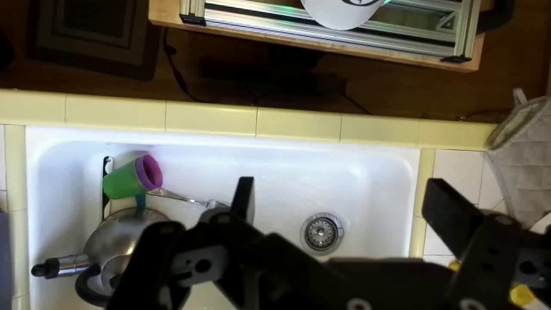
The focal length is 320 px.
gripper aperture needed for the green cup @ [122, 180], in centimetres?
7.0 cm
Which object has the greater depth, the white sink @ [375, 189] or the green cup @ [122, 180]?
the white sink
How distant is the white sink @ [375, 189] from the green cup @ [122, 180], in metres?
0.571 m
